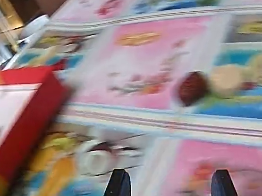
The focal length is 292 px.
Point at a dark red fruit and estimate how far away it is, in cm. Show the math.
Location: (191, 88)
Edge pixels: (177, 98), (206, 79)
Apparent size = √((206 - 177)² + (98 - 79)²) = 35 px
Physical size ≈ 2.6 cm
Depth = focal length × physical size / apparent size = 292 × 2.6 / 35 = 21.7 cm
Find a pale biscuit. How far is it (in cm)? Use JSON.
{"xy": [228, 80], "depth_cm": 20.2}
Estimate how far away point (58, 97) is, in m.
0.260
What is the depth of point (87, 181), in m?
0.197
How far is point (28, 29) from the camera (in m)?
1.840
